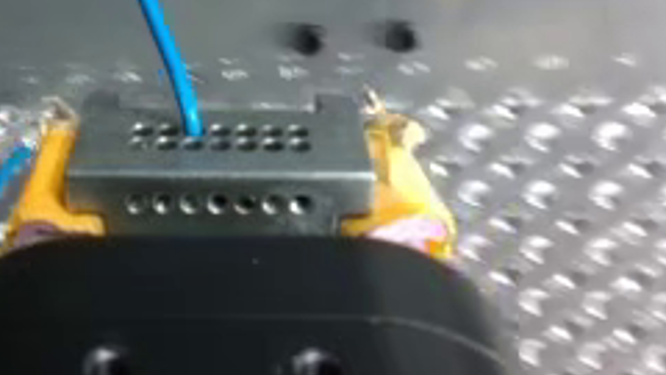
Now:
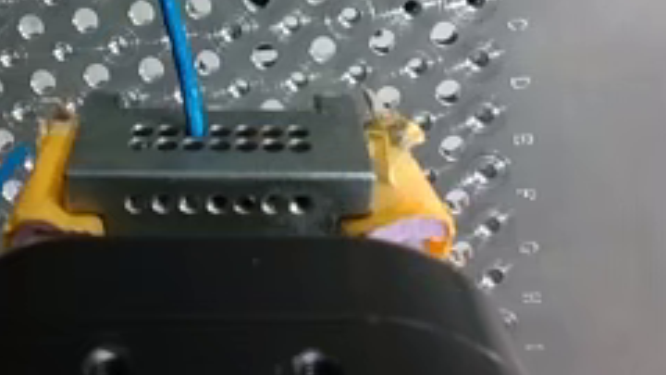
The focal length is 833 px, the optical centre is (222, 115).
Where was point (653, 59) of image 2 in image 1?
out of view
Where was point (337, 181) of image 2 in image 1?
moved
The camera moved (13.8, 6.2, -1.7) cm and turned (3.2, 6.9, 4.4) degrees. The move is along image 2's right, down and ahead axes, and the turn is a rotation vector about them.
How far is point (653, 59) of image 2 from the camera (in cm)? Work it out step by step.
Same point in image 1: out of view, so can't triangulate
Estimated depth ≈ 29.1 cm
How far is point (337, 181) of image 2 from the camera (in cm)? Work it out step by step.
Same point in image 1: it moved, so can't triangulate
Estimated depth ≈ 11.6 cm
